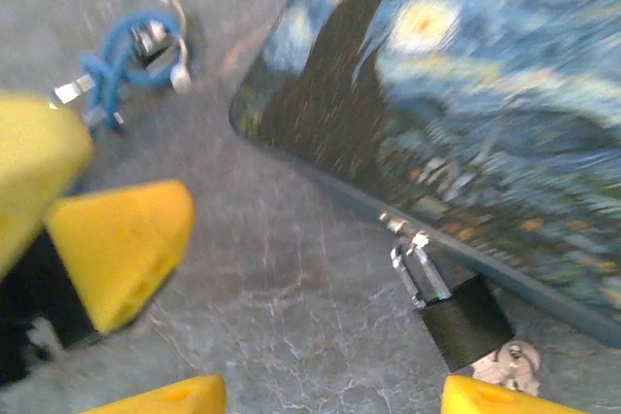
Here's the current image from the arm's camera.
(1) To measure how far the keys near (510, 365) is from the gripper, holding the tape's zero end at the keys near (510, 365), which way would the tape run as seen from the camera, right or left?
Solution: left
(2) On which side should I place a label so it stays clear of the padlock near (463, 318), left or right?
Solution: left
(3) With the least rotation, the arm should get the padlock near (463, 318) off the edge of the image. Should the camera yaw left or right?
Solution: left
